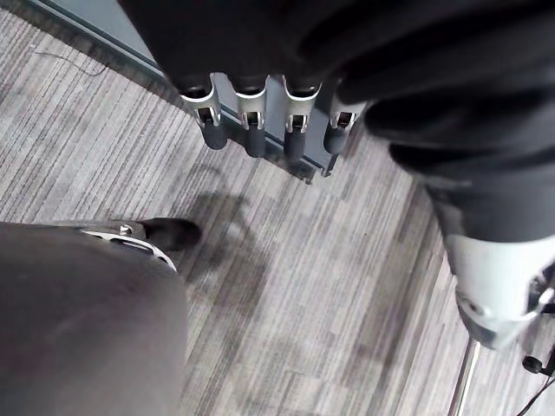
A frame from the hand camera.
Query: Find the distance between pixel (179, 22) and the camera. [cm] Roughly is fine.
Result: ~7 cm
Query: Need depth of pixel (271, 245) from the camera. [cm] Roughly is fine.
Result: ~59 cm
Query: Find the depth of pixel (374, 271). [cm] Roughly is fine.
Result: ~68 cm
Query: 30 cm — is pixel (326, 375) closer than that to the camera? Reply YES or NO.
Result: NO
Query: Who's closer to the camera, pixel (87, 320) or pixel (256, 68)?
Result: Pixel (256, 68)
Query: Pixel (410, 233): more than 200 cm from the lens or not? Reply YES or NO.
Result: NO
